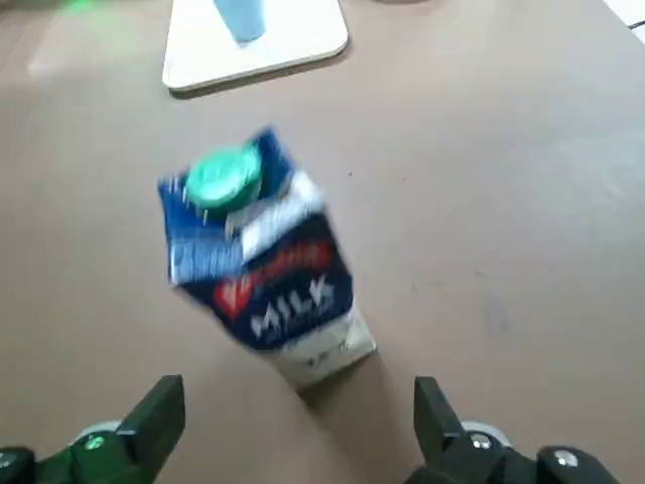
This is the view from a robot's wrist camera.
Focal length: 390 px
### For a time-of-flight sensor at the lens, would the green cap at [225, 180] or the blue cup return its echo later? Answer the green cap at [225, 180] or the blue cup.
The blue cup

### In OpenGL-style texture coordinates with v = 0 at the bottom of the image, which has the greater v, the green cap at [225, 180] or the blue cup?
The blue cup

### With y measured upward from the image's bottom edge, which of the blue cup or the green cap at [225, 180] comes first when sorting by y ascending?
The green cap

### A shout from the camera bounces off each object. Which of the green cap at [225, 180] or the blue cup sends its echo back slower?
The blue cup

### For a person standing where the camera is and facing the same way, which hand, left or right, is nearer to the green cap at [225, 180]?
Left

